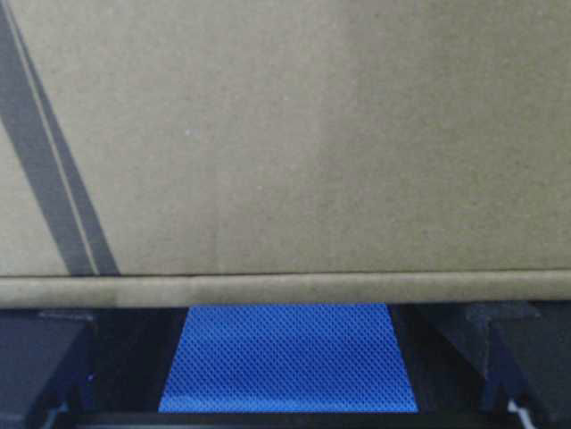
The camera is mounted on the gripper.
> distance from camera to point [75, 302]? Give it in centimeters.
9.2 cm
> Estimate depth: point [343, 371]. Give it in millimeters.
184 mm
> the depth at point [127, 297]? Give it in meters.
0.092 m
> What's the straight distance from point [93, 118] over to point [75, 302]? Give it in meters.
0.030 m
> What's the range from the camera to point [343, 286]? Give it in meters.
0.091 m
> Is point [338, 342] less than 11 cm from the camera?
No
